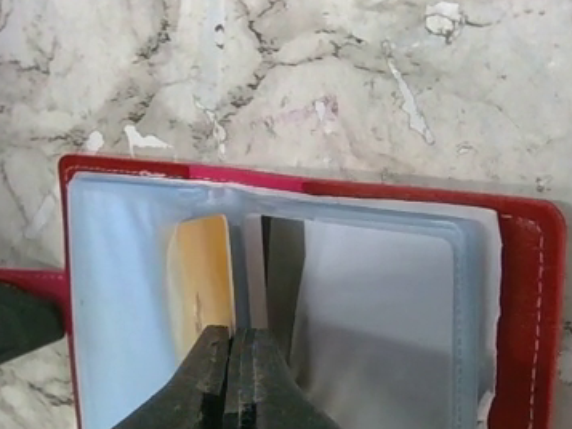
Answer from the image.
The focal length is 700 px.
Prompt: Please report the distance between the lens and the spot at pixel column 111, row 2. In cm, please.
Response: about 20.1 centimetres

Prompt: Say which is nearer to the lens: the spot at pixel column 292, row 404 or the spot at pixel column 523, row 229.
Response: the spot at pixel column 292, row 404

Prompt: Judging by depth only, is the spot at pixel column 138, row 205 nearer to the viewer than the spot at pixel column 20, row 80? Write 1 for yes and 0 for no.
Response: 1

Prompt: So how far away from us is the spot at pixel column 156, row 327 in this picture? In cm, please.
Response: about 20.0 centimetres

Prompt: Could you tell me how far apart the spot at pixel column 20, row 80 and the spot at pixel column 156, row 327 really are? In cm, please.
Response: about 10.1 centimetres

